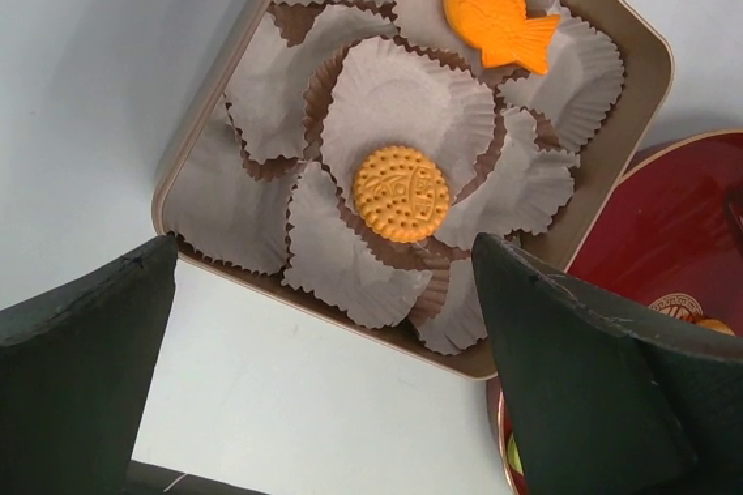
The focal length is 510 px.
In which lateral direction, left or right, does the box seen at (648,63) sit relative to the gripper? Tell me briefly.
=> To reach the box seen at (648,63), the hand has to go right.
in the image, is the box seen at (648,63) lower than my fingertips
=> No.
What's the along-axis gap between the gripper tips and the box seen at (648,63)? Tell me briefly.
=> The approach-axis offset between the TCP and the box seen at (648,63) is 12.1 cm.
